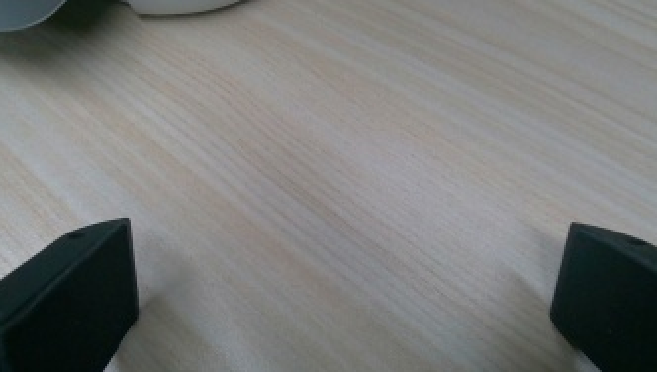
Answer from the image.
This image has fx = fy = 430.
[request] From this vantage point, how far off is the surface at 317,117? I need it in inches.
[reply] 4.9 in
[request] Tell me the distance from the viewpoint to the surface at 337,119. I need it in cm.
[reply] 12.4 cm
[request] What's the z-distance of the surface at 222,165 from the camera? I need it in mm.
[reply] 114 mm
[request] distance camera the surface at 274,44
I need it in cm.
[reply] 13.6 cm
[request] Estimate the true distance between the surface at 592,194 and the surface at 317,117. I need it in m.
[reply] 0.076 m
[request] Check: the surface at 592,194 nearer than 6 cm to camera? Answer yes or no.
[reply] no
